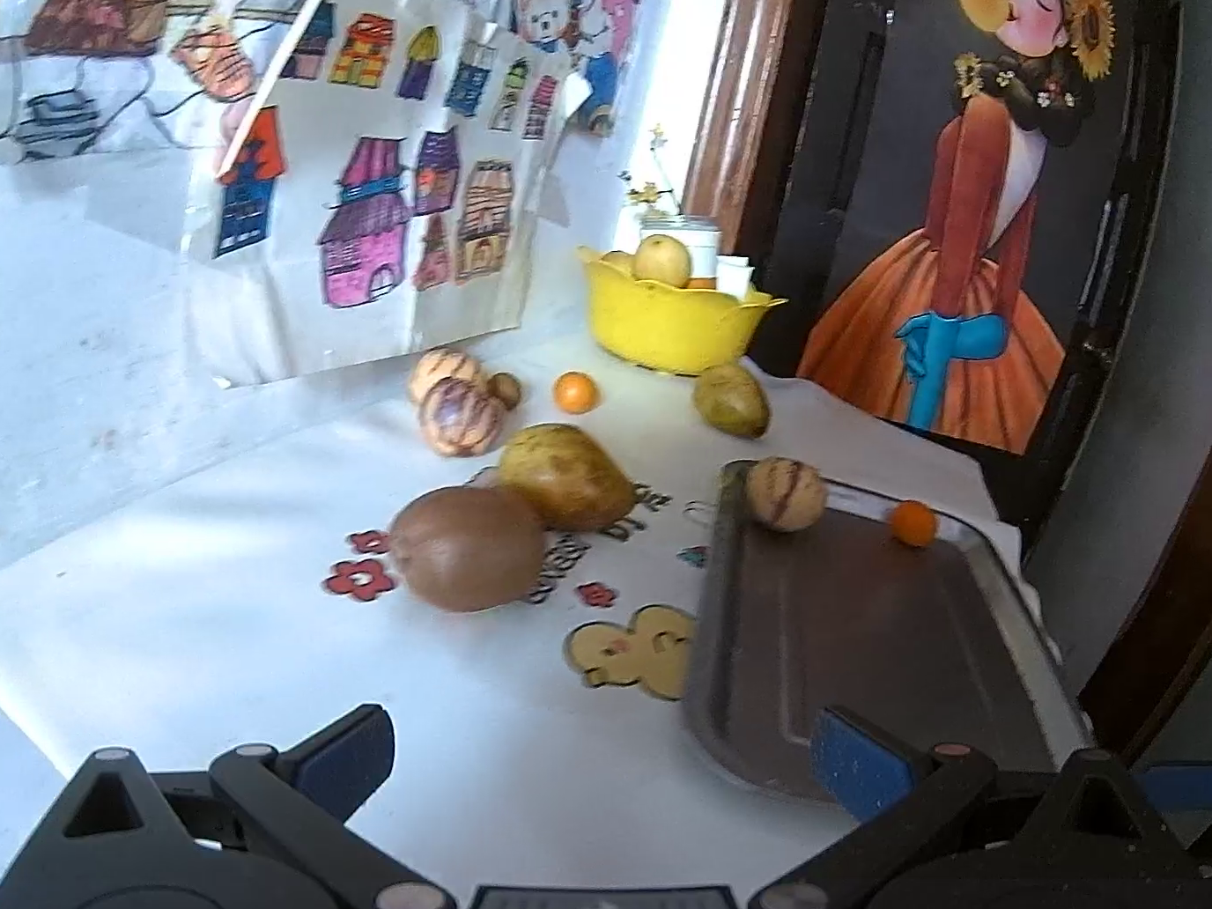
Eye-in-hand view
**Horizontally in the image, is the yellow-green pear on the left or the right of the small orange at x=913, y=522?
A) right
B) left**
B

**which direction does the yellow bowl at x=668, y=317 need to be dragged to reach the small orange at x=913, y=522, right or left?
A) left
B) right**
B

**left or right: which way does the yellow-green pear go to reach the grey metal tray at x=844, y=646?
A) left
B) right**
B

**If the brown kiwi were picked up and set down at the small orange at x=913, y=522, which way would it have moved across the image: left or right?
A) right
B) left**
A

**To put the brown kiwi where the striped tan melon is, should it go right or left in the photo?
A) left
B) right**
B

